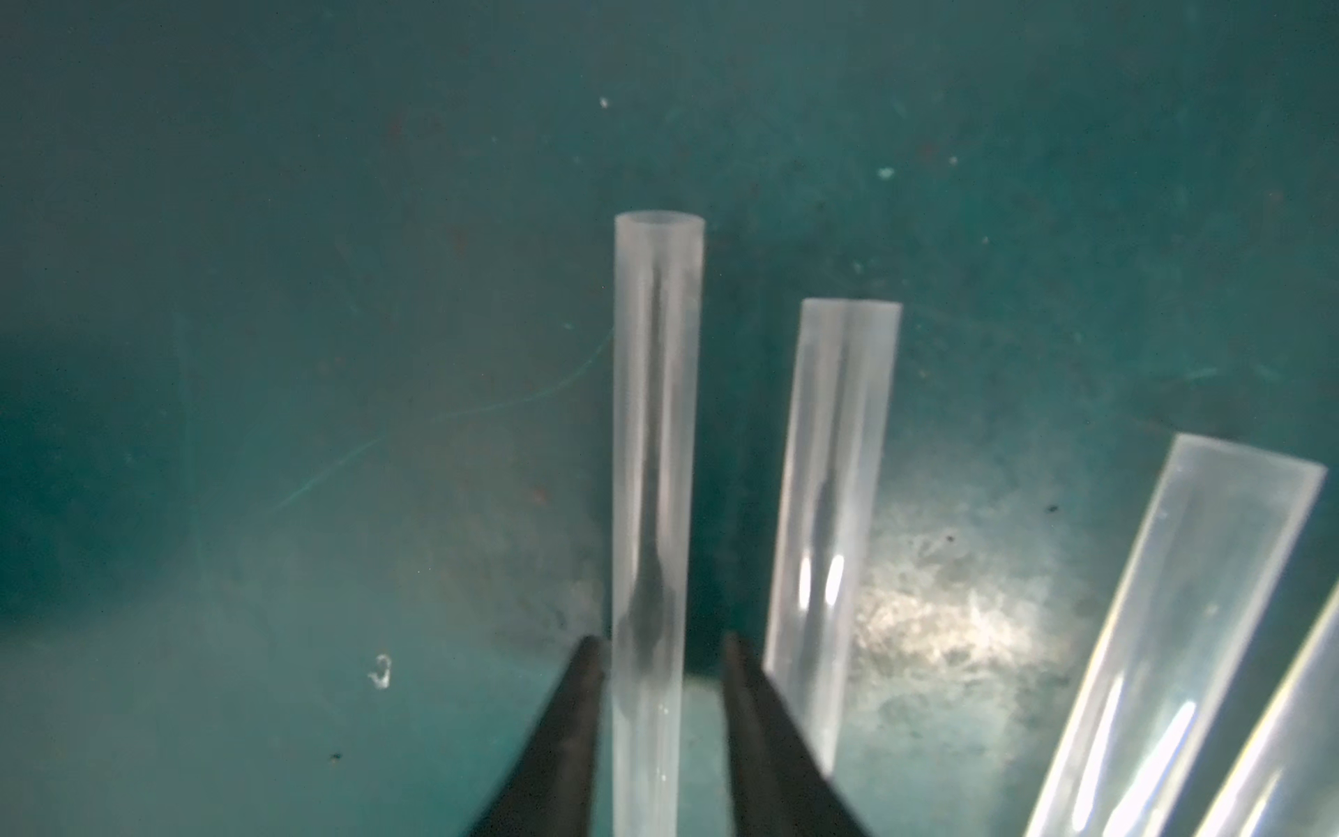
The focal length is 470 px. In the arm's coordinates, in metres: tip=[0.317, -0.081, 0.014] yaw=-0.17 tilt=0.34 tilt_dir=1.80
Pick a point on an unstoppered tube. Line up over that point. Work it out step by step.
Unstoppered tube: pixel (655, 435)
Where the gripper would land: (665, 667)
Offset right in the image ≈ -0.001 m
Offset up in the image ≈ 0.047 m
Image right, in the arm's axes = (cos(yaw), sin(yaw)) = (cos(-0.17), sin(-0.17)) = (0.986, -0.169)
Image up, in the arm's axes = (-sin(yaw), cos(yaw)) = (0.169, 0.986)
Move = offset right × image right + offset up × image up = -0.001 × (0.986, -0.169) + 0.047 × (0.169, 0.986) = (0.007, 0.047) m
Goal = tip + move = (0.317, -0.081) + (0.007, 0.047) = (0.324, -0.034) m
Length of the move = √(0.007² + 0.047²) = 0.048 m
Already lined up (within 0.02 m)? 0.048 ≥ 0.02, so no
